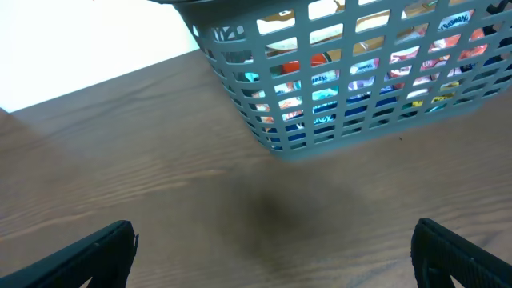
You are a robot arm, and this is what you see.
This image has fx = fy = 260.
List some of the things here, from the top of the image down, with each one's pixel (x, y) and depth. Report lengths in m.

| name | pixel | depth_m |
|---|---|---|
| colorful candy wrapper | [421, 80] | 0.282 |
| blue-gray plastic basket | [302, 86] | 0.242 |

